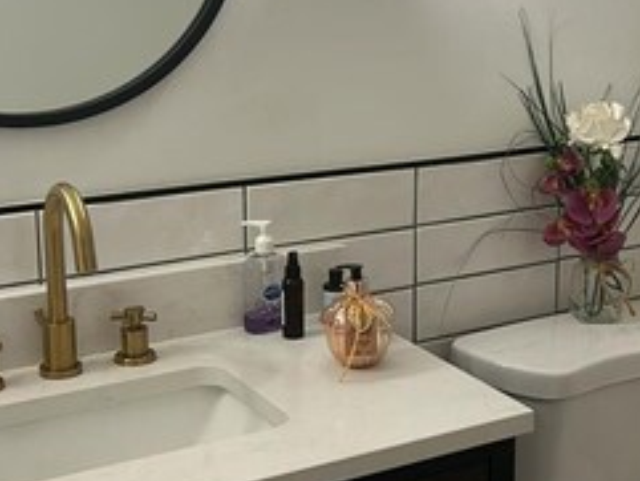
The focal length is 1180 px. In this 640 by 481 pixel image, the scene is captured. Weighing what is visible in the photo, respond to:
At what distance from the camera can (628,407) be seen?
72.2 inches

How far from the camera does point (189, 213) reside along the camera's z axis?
172cm

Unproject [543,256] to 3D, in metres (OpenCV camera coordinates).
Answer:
(0.39, 0.03, 2.04)

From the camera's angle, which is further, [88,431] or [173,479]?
[88,431]

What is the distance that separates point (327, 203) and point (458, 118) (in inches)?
10.6

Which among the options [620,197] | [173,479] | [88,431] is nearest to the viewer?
[173,479]

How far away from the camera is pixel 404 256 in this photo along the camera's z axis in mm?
1898

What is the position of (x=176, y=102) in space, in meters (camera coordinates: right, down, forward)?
(-0.20, -0.20, 1.69)

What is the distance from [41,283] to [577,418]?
810 millimetres

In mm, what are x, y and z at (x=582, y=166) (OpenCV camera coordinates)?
(434, -122, 1907)

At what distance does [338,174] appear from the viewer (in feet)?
5.96

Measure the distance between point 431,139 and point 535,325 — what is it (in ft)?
1.19

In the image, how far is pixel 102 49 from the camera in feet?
5.35

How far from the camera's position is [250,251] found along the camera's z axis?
176cm

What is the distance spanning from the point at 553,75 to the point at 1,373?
3.26ft

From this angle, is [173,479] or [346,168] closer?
[173,479]

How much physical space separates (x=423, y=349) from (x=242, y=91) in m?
0.49

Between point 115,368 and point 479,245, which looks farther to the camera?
point 479,245

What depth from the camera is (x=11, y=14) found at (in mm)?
1580

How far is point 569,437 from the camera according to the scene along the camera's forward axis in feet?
5.87

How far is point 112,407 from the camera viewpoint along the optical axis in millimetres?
1615

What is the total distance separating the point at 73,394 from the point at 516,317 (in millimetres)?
797

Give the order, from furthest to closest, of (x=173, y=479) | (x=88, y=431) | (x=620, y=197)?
(x=620, y=197)
(x=88, y=431)
(x=173, y=479)
